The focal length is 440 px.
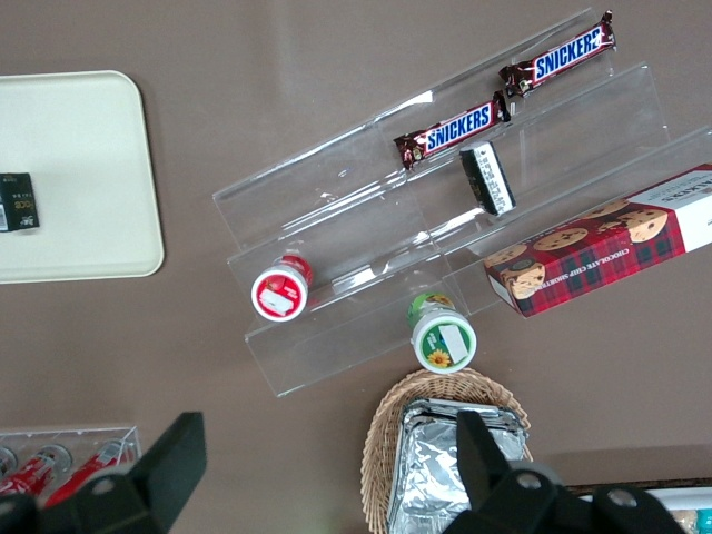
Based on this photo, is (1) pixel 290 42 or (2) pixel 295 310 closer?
(2) pixel 295 310

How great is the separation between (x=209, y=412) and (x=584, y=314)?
53.9 centimetres

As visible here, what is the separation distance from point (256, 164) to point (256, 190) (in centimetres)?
3.3

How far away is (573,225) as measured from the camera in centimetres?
44.9

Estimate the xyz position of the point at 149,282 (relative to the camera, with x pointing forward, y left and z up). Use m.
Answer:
(0.595, 0.286, -0.025)

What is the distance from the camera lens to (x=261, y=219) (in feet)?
1.864

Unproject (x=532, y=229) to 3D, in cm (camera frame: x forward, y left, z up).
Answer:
(56.5, -21.7, 4.4)

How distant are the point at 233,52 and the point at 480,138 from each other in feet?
1.023

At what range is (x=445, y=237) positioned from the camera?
57.4 centimetres

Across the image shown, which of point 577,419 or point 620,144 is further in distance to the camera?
point 577,419

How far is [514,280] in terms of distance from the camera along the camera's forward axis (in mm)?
380

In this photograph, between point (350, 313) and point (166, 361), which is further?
point (166, 361)

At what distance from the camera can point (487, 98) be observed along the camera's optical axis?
53.3 cm

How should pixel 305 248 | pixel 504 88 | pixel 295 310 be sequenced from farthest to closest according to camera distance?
pixel 305 248, pixel 504 88, pixel 295 310

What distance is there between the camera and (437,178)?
56.0 centimetres

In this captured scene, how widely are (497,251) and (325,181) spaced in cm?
22.9

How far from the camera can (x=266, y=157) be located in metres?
0.556

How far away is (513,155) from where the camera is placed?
55.4 cm

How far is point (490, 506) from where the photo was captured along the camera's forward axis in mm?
92

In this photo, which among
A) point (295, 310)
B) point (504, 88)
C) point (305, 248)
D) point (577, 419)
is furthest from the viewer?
point (577, 419)

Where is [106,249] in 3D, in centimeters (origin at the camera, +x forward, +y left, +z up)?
(58.8, 34.0, 1.9)

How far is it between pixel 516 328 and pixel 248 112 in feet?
1.475

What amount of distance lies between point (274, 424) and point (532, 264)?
0.442 meters
